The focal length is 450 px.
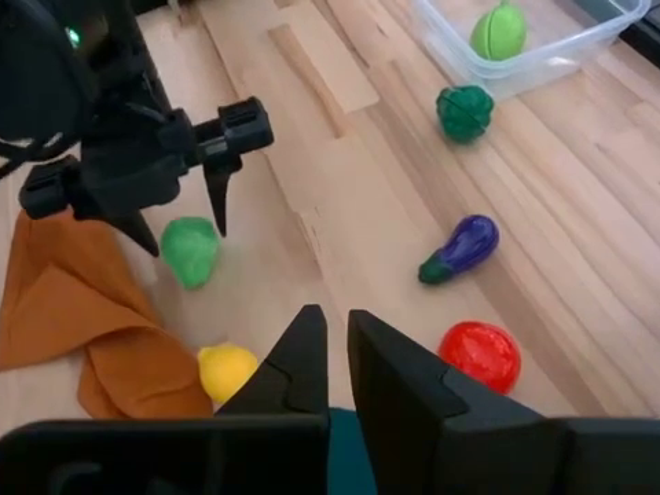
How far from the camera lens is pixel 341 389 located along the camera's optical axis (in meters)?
0.097

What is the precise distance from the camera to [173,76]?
1.736ft

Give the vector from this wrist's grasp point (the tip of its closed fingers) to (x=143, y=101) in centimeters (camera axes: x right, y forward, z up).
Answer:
(-11.3, 15.2, 10.8)

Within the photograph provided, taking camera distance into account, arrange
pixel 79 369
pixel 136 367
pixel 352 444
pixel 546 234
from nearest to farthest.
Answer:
pixel 352 444 → pixel 136 367 → pixel 79 369 → pixel 546 234

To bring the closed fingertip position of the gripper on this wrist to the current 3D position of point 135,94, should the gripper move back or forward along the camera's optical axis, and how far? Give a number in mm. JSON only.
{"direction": "forward", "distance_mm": 152}

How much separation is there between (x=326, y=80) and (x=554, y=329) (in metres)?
0.338

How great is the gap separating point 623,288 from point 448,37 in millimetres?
262

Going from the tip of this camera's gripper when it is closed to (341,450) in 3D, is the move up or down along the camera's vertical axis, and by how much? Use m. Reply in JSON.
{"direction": "down", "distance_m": 0.121}

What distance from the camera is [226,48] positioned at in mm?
544

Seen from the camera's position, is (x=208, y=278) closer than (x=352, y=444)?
No

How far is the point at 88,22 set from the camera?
0.212 metres

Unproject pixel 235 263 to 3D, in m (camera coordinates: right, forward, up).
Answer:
(-0.086, 0.400, -0.014)

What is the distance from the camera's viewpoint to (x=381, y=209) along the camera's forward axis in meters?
0.418

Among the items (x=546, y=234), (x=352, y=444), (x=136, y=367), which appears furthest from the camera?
(x=546, y=234)

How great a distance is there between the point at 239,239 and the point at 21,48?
0.249 metres

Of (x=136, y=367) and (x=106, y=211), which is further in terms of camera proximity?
(x=136, y=367)

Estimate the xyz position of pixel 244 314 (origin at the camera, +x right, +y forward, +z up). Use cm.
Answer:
(-7.4, 37.7, -5.7)

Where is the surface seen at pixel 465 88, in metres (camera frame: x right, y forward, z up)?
(0.123, 0.423, 0.146)

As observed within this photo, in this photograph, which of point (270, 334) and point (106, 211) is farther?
point (270, 334)

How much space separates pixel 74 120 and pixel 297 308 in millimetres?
225

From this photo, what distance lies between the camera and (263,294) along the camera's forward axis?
384 millimetres

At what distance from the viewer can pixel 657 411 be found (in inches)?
12.87

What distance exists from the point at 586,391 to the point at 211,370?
269 mm

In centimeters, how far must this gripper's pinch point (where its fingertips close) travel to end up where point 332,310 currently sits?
26.7

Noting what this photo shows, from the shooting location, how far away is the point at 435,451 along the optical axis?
0.060 metres

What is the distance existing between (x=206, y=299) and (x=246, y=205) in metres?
0.101

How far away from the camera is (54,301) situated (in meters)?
0.371
